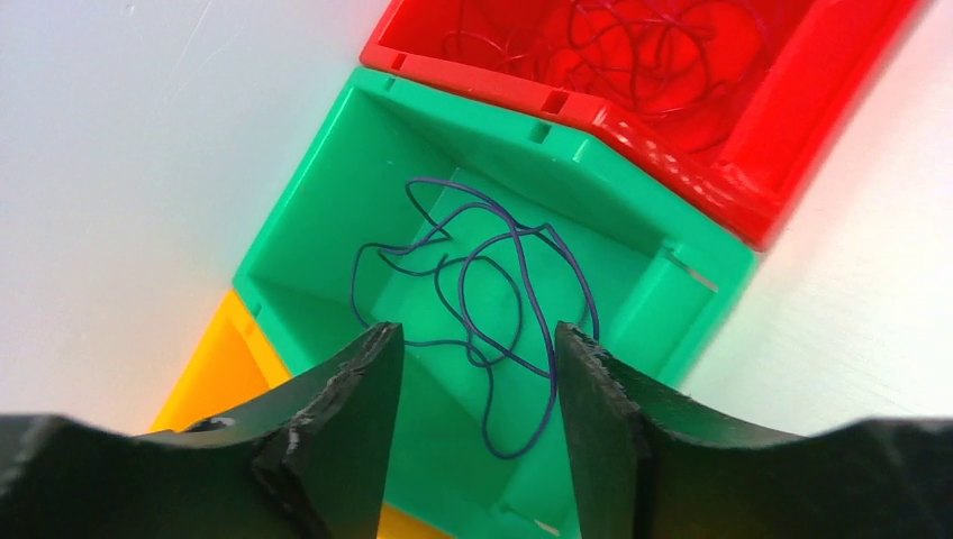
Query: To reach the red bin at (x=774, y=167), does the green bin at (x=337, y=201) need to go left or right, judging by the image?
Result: right
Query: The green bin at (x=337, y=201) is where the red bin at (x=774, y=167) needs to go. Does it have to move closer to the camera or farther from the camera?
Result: farther
